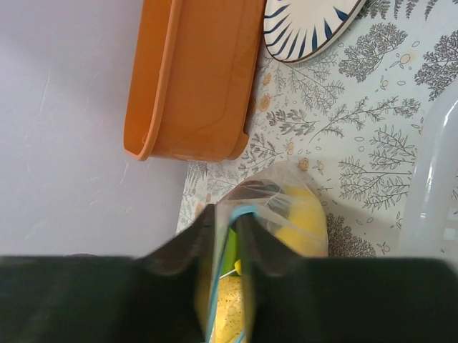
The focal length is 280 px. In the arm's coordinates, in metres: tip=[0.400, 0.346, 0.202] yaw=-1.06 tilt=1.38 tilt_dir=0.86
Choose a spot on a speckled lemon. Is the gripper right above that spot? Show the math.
Speckled lemon: pixel (232, 314)
Going straight down, the gripper lands at: (414, 230)
Gap right in the picture ≈ -0.069 m
Gap up in the picture ≈ -0.063 m
Picture right, in the arm's axes = (cos(yaw), sin(yaw)) = (cos(-1.06), sin(-1.06)) = (0.489, -0.872)
Picture up, in the arm's axes = (-sin(yaw), cos(yaw)) = (0.872, 0.489)
Move = gap right × picture right + gap up × picture up = -0.069 × (0.489, -0.872) + (-0.063) × (0.872, 0.489) = (-0.089, 0.029) m
Goal = tip + move = (0.400, 0.346) + (-0.089, 0.029) = (0.311, 0.375) m
Distance to move = √((-0.089)² + 0.029²) = 0.094 m
Lined up (within 0.02 m)? 0.094 ≥ 0.02, so no
